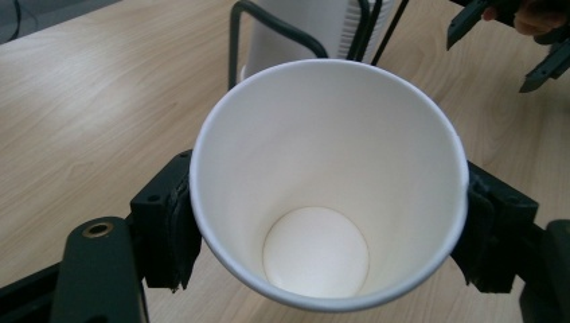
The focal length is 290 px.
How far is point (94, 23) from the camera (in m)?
0.34
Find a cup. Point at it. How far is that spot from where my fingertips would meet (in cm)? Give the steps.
Where the fingertips would meet: pixel (309, 180), depth: about 11.4 cm
Cup: pixel (330, 182), depth: about 13.7 cm
Ahead = object depth - fingertip depth = 13.7 - 11.4 = 2.3 cm
Right of the fingertips: about 1.1 cm
Down from the fingertips: about 0.2 cm
Straight-line distance = sqrt(ahead^2 + right^2 + down^2) = sqrt(2.3^2 + 1.1^2 + 0.2^2) = 2.6 cm
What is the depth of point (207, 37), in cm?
35.8
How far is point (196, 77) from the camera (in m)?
0.31
